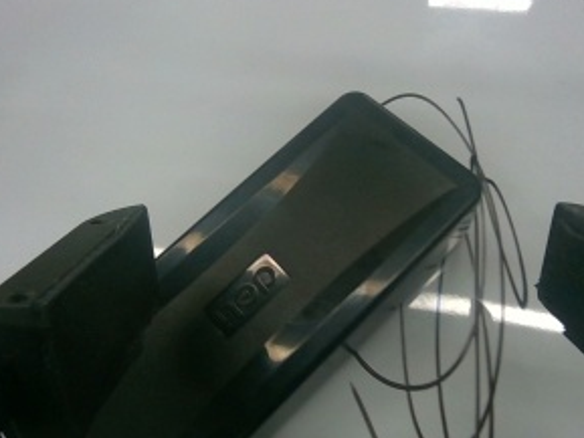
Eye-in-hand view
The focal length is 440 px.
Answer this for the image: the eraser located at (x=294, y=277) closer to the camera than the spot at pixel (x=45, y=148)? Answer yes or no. yes
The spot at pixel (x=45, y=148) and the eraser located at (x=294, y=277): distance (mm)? about 128 millimeters
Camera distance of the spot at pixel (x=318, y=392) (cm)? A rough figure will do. about 12 centimeters
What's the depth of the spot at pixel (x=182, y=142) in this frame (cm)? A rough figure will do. about 17 centimeters
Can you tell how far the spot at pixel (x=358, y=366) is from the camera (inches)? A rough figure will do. about 5 inches
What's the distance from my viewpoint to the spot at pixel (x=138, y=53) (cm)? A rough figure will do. about 19 centimeters
